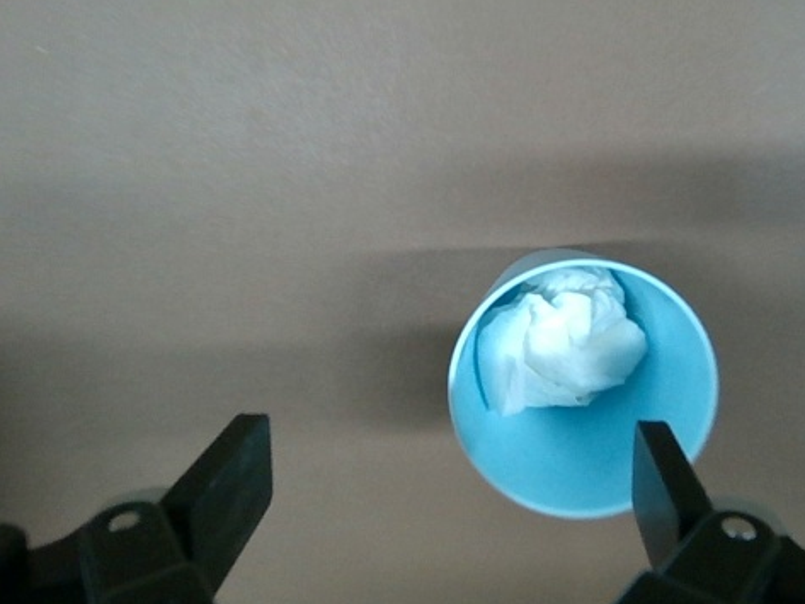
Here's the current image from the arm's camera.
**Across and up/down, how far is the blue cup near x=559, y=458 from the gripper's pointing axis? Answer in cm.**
Right: 3 cm, down: 2 cm.

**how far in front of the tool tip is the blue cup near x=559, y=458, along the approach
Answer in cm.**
5 cm.

